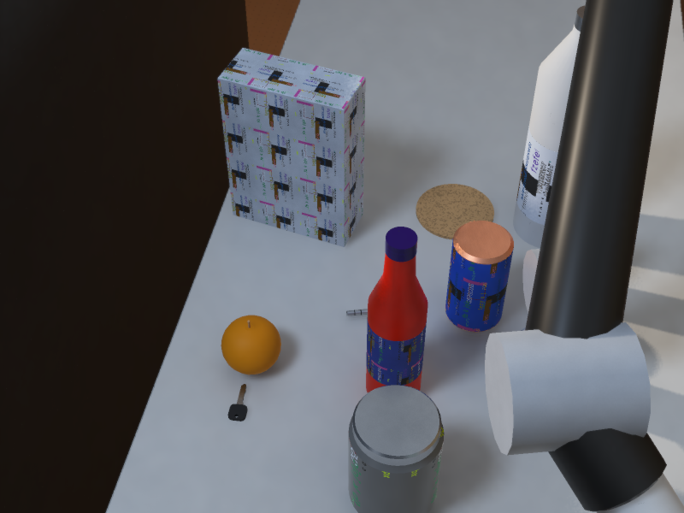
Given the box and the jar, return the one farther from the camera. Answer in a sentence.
In terms of distance to the camera, between the box and the jar the larger belongs to the box.
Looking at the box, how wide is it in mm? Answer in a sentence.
The box has a width of 166 mm.
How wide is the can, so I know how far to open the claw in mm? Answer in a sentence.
The breadth of the can is about 64 mm.
